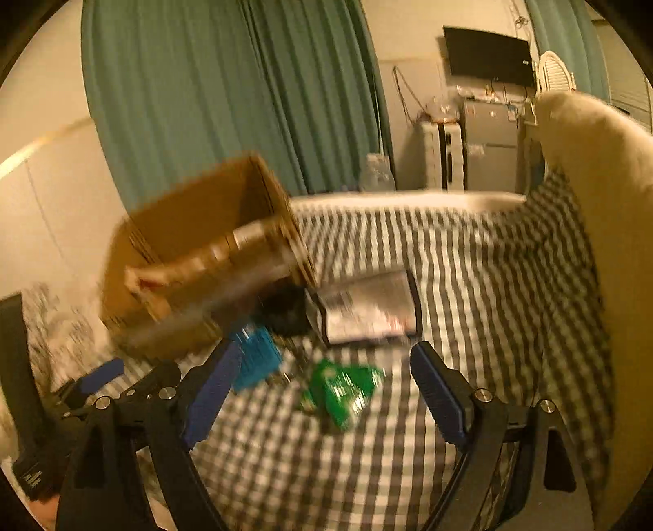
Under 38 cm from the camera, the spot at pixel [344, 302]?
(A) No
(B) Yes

(B) Yes

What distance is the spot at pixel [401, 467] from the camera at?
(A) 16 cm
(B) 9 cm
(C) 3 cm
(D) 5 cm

(A) 16 cm

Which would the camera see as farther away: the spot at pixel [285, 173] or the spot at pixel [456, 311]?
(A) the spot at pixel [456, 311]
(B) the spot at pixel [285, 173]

(B) the spot at pixel [285, 173]

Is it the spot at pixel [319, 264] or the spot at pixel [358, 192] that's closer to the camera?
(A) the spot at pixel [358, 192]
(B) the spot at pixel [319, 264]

(B) the spot at pixel [319, 264]

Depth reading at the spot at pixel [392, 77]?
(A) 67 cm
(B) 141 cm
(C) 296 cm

(B) 141 cm

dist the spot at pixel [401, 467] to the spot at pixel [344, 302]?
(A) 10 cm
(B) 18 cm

(B) 18 cm

